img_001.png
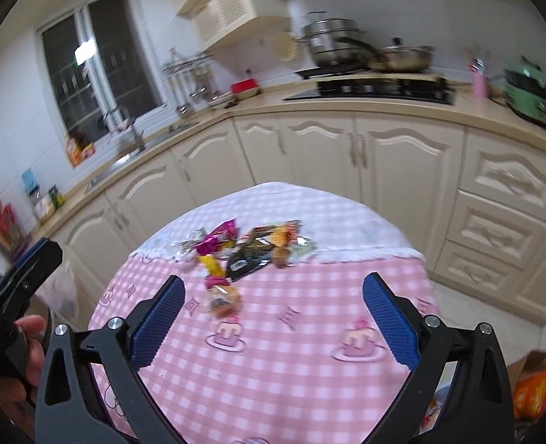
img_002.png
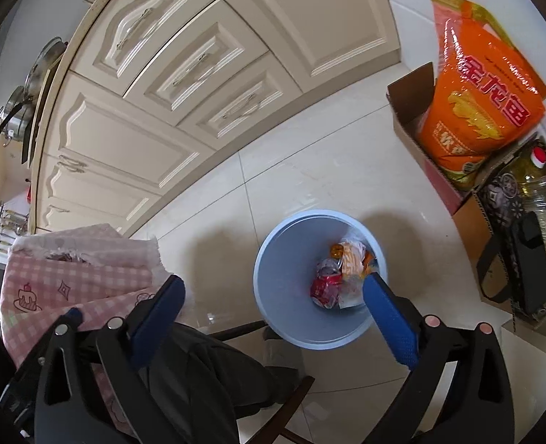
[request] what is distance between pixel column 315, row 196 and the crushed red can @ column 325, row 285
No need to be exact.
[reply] about 29cm
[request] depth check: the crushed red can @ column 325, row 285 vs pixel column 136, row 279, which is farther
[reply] the crushed red can @ column 325, row 285
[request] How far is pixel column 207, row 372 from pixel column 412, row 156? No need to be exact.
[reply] about 71cm
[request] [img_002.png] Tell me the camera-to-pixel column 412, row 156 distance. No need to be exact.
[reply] about 54cm
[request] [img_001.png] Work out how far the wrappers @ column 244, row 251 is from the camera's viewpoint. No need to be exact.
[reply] about 33cm
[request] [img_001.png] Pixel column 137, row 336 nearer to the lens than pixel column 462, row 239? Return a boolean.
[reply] true
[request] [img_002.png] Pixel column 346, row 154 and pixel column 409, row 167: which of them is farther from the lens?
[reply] pixel column 346, row 154
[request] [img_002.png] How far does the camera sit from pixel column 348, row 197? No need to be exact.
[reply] about 63cm
